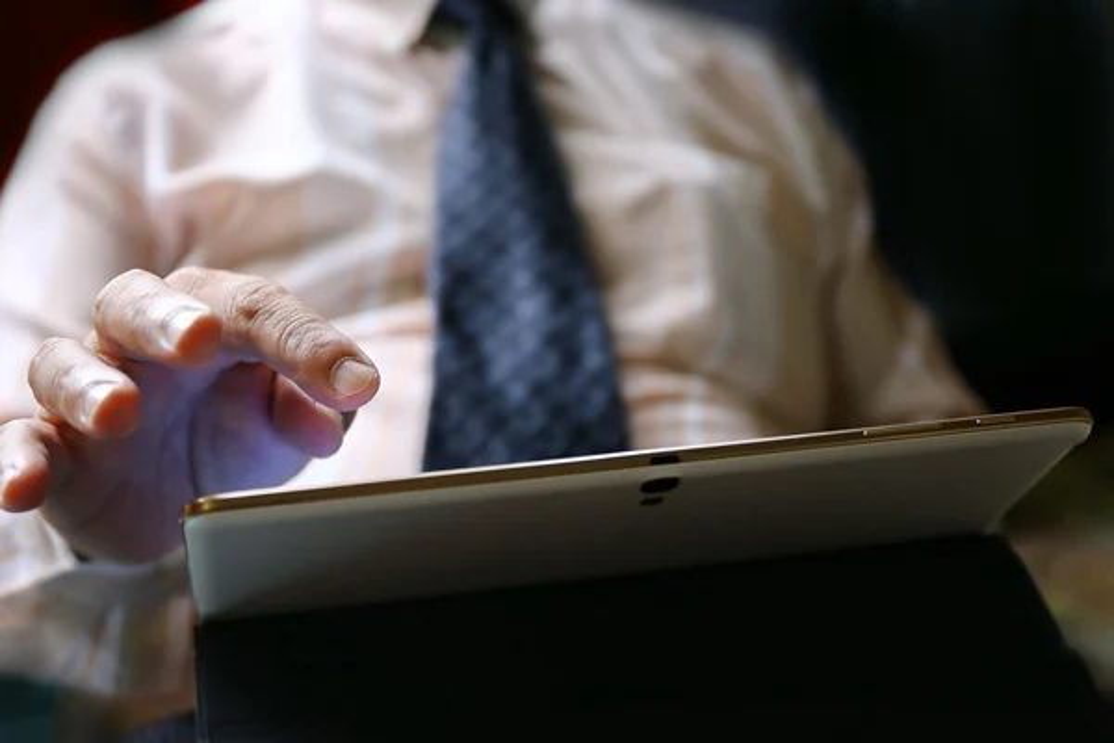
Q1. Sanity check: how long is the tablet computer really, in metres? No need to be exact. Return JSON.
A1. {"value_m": 0.24}

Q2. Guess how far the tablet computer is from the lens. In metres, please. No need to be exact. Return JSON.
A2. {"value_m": 0.52}

